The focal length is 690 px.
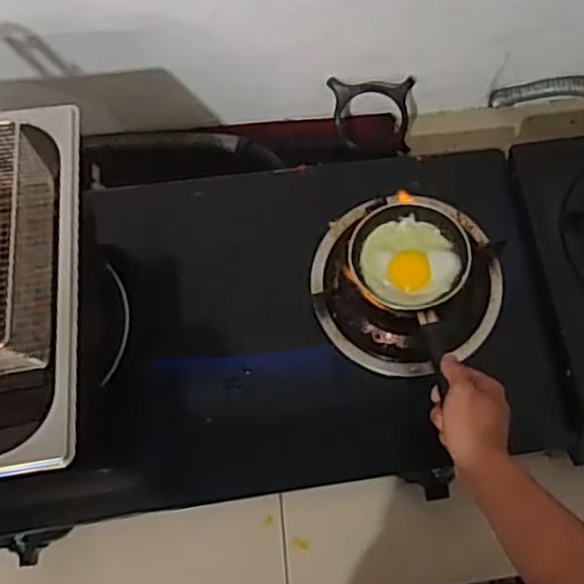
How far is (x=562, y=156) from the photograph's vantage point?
2.506ft

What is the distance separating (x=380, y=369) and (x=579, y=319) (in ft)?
0.73

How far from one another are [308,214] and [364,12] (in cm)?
32.2

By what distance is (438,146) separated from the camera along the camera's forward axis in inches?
36.58

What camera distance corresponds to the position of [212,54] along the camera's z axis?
0.83 m

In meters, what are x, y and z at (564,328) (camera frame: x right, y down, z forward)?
(0.293, 0.040, 0.712)

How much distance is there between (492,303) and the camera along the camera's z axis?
0.77 m

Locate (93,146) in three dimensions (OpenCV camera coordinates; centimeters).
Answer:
(-24.8, -18.9, 93.7)

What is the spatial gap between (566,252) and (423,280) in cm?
17.8

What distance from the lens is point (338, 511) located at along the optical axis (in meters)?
1.00

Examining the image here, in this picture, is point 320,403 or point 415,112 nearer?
point 415,112

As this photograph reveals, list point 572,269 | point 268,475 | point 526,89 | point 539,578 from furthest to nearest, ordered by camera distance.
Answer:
point 268,475 → point 526,89 → point 572,269 → point 539,578

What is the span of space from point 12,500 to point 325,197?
54.6 cm

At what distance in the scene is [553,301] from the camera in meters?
0.73

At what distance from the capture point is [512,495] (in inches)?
20.12

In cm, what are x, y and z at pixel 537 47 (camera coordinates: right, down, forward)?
(31.3, -31.4, 83.6)

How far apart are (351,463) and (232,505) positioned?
17.8 centimetres

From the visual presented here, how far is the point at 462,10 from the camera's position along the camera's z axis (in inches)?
31.75

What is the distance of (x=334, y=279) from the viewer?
31.42 inches

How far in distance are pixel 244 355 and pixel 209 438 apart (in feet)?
0.42

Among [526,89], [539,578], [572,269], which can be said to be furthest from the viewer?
[526,89]

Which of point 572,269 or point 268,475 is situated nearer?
point 572,269

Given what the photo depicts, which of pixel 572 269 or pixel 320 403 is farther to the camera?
pixel 320 403
